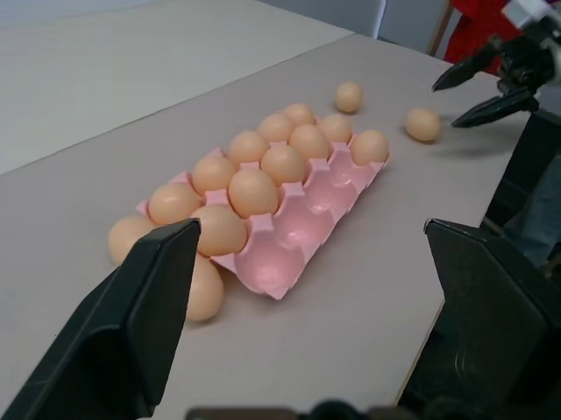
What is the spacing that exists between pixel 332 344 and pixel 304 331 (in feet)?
0.066

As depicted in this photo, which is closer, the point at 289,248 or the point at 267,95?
the point at 289,248

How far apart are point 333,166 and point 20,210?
0.273 metres

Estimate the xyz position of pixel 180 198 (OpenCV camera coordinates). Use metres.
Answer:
(-0.075, -0.010, 0.258)

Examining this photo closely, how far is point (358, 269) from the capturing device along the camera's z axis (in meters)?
0.275

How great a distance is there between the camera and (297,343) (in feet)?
0.737

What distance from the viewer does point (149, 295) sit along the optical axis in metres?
0.066

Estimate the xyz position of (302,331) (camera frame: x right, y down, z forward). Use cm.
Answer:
(1.5, 8.0, 23.2)

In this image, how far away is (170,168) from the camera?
34.5 cm

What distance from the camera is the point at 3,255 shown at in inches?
9.93

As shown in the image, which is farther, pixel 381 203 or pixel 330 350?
pixel 381 203

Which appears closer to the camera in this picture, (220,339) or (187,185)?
(220,339)

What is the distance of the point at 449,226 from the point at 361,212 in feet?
0.781

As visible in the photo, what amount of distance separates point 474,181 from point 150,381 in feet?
1.298

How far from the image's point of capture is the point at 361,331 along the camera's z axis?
0.771 ft

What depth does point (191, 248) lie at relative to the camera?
0.095 metres

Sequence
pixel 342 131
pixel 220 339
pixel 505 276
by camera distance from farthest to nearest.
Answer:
pixel 342 131 → pixel 220 339 → pixel 505 276

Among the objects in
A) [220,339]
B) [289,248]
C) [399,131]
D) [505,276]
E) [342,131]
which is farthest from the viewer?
[399,131]

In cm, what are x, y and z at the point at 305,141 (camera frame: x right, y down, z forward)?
(2.3, -6.7, 32.8)

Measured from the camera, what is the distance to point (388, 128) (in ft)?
1.457

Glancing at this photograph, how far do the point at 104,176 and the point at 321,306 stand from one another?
23.4 cm

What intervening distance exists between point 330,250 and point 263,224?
67mm

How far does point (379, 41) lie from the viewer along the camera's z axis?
0.725 m
